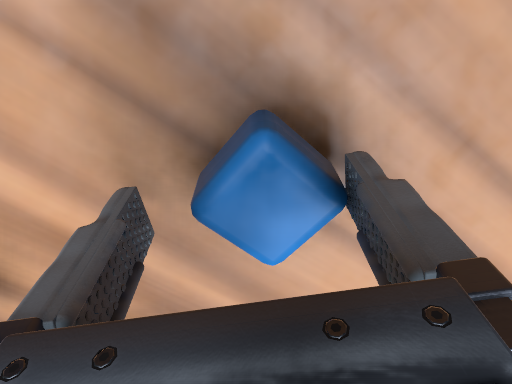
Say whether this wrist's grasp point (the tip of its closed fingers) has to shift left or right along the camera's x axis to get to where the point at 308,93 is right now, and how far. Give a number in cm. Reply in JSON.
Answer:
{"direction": "right", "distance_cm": 3.1}

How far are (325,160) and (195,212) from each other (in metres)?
0.067

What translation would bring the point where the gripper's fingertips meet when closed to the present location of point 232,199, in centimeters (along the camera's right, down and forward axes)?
(-0.4, 0.1, -1.7)

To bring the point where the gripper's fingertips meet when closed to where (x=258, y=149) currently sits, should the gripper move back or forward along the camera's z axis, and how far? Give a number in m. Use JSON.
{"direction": "back", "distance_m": 0.027}

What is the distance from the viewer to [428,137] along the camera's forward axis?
0.167m

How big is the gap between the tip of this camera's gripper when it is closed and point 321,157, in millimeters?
41

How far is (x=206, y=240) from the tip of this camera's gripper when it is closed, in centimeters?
5.7

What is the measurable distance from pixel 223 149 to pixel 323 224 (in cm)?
5.8

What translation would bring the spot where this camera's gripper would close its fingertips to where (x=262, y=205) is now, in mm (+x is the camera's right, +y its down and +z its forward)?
(8, 4, -15)

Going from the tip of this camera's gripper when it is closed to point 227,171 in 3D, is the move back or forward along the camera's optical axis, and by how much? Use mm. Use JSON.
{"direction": "back", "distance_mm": 21}

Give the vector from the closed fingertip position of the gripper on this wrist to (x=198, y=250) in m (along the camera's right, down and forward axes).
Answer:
(-0.030, 0.035, 0.048)

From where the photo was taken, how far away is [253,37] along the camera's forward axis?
0.142 meters

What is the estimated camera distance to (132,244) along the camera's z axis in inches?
5.36

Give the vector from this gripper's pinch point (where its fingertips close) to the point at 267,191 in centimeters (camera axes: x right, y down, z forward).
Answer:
(1.0, -0.2, -1.9)

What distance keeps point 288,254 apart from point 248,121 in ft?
0.212

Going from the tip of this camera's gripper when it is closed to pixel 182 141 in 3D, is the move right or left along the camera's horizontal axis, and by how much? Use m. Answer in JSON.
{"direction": "left", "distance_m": 0.032}

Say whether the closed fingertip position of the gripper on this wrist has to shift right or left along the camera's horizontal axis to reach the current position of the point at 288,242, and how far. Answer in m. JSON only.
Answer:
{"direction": "right", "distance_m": 0.021}

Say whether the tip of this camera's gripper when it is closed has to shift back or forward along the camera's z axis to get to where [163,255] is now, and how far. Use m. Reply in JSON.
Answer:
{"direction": "forward", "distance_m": 0.049}

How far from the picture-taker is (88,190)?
0.586 ft

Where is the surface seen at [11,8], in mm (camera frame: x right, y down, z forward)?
(-102, -76, 135)
